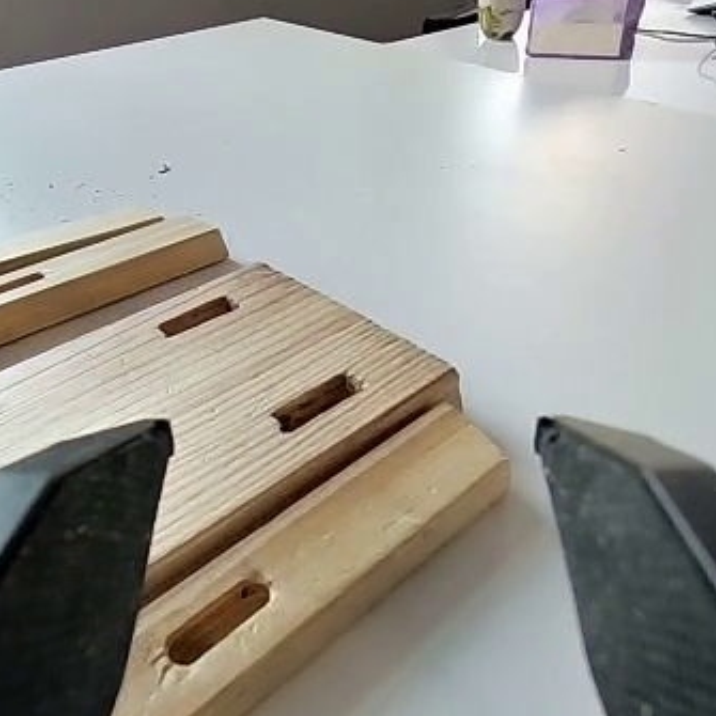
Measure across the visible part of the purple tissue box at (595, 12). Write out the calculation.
Actual size ≈ 10.5 cm
Edges: (533, 11), (640, 14)
Size in the image = √((640 − 533)² + (14 − 11)²) = 107 px
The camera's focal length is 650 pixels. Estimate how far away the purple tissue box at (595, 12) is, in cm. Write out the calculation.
Distance = focal length × actual size ÷ size in the image = 650 × 10.5 ÷ 107 = 63.8 cm
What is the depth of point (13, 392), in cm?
23.0
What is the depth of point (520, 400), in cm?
25.0
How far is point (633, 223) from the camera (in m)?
0.365
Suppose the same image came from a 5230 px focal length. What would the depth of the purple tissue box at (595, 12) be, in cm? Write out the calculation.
Distance = focal length × actual size ÷ size in the image = 5230 × 10.5 ÷ 107 = 513.2 cm
